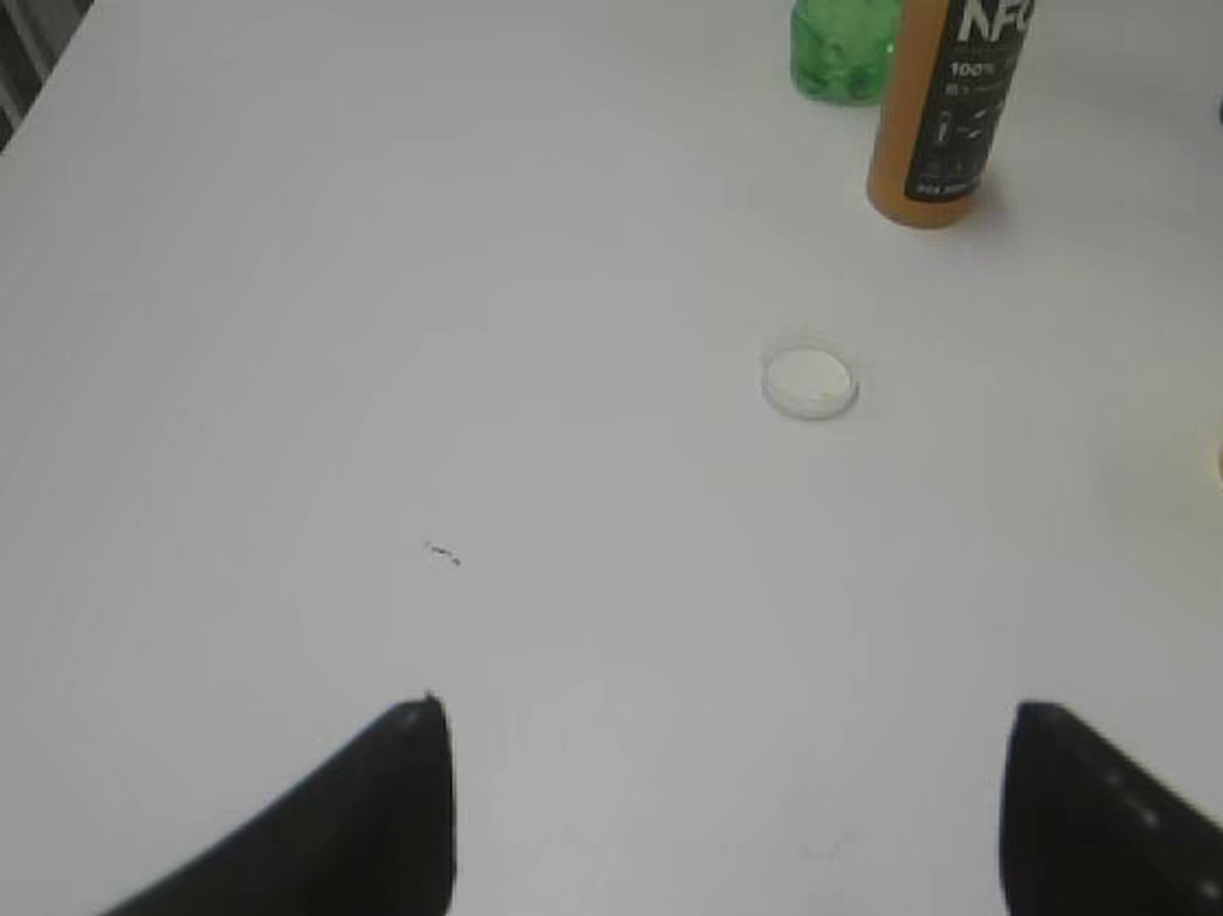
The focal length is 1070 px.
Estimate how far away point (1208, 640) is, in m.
0.377
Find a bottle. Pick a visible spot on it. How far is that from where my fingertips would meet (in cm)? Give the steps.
Where the fingertips would meet: pixel (729, 787), depth ≈ 12.0 cm
Bottle: pixel (958, 45), depth ≈ 42.2 cm
Ahead = object depth - fingertip depth = 42.2 - 12.0 = 30.2 cm
Right of the fingertips ≈ 9.4 cm
Down from the fingertips ≈ -20.8 cm
Straight-line distance = sqrt(ahead^2 + right^2 + down^2) = sqrt(30.2^2 + 9.4^2 + (-20.8)^2) = 37.9 cm
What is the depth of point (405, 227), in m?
0.476
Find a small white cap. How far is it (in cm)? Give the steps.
Position in the image: (806, 378)
Edge pixels: (763, 376), (855, 376)
Size in pixels = 855 - 763 = 92 px
Real size ≈ 3.8 cm
Depth = focal length * real size / size in pixels = 1070 * 3.8 / 92 = 44.2 cm
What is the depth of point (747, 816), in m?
0.332
